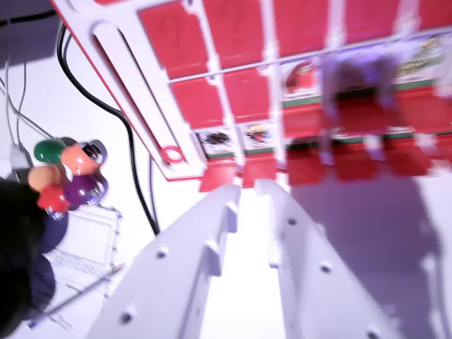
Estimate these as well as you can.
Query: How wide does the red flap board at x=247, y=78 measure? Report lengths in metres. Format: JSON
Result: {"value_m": 0.025}
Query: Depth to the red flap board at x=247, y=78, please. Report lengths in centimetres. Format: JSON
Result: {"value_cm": 14.2}
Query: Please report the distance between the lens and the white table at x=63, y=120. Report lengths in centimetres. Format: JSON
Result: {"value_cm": 25.3}
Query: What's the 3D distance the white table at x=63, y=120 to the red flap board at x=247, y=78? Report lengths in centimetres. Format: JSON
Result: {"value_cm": 21.2}
